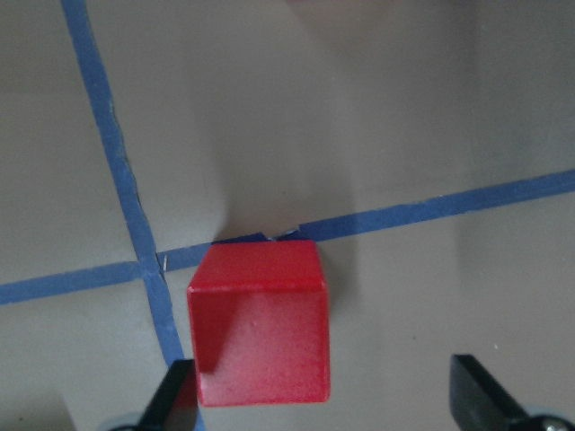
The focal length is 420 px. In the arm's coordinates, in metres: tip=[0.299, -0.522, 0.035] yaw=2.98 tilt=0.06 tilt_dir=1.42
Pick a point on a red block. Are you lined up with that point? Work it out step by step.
Red block: pixel (261, 328)
Where the gripper would land: (320, 365)
Gap right in the image ≈ -0.020 m
Gap up in the image ≈ 0.020 m
Image right, in the arm's axes = (cos(yaw), sin(yaw)) = (cos(2.98), sin(2.98)) = (-0.987, 0.161)
Image up, in the arm's axes = (-sin(yaw), cos(yaw)) = (-0.161, -0.987)
Move = gap right * image right + gap up * image up = -0.020 * (-0.987, 0.161) + 0.020 * (-0.161, -0.987) = (0.017, -0.023) m
Target = tip + move = (0.299, -0.522) + (0.017, -0.023) = (0.316, -0.545) m
Distance to move = sqrt(0.017^2 + (-0.023)^2) = 0.029 m
Lined up (within 0.02 m)? 0.029 >= 0.02, so no
